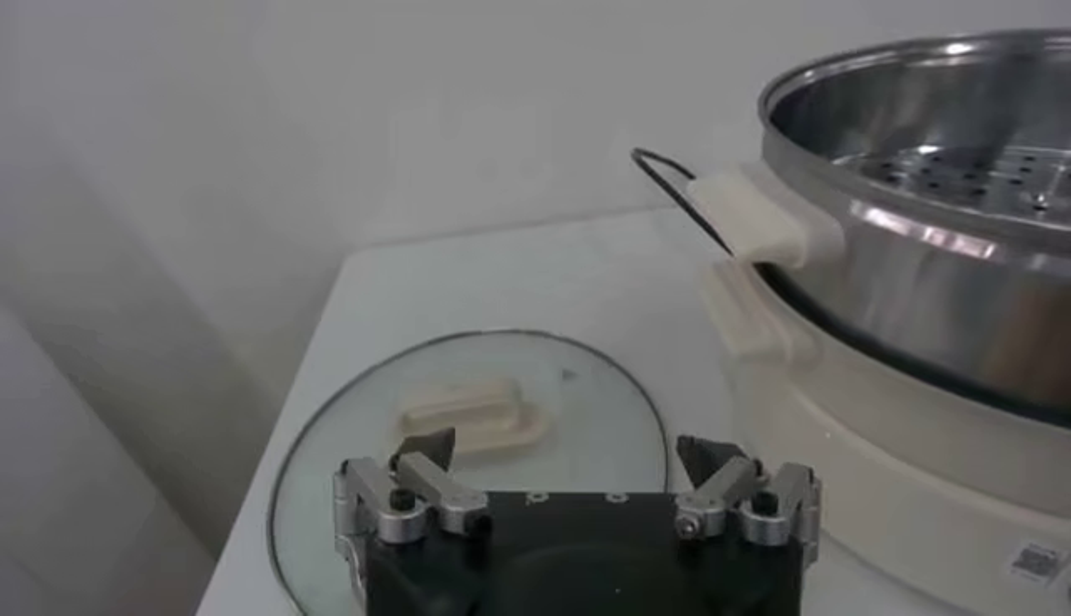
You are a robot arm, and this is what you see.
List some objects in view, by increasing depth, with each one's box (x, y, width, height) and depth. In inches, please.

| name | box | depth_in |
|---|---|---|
| white electric cooker | [689, 164, 382, 450] | 9.4 |
| stainless steel steamer pot | [758, 30, 313, 395] | 14.2 |
| glass pot lid | [268, 331, 401, 285] | 15.6 |

